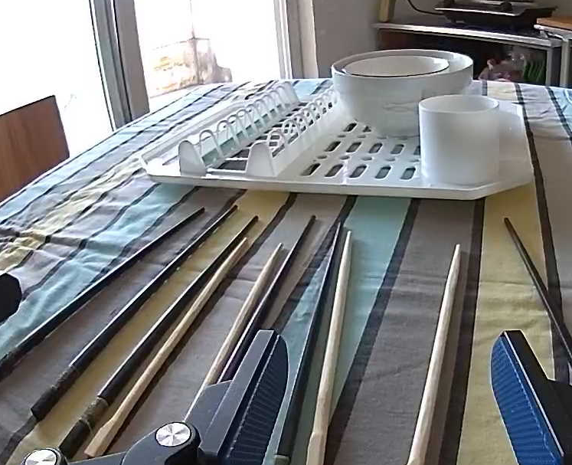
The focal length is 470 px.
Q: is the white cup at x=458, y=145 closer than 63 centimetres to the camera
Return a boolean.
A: true
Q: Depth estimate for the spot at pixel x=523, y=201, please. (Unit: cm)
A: 34.9 centimetres from the camera.
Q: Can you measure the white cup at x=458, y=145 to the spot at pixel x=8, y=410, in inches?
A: I get 14.3 inches.
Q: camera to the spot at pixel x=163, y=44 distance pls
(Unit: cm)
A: It's 308.0 centimetres away.
